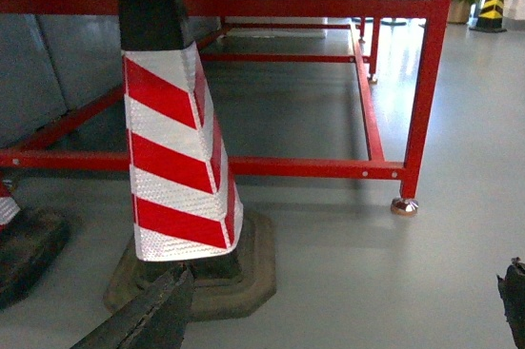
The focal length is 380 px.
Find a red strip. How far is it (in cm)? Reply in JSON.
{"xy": [147, 88], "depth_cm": 65.0}
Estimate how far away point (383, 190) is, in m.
1.220
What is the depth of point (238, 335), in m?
0.751
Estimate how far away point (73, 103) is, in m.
1.590
